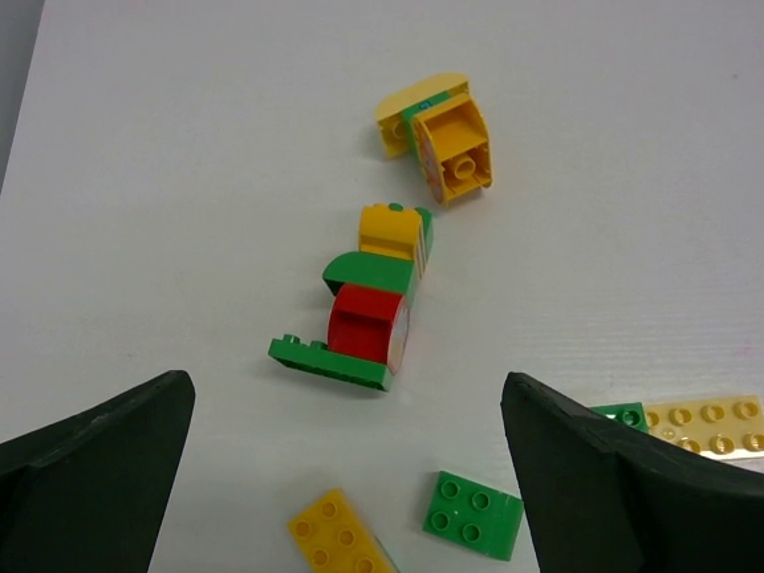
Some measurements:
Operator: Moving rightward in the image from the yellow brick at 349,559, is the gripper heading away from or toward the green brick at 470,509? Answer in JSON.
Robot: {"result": "toward"}
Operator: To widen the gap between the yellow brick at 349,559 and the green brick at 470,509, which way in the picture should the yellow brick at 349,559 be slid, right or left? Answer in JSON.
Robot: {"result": "left"}
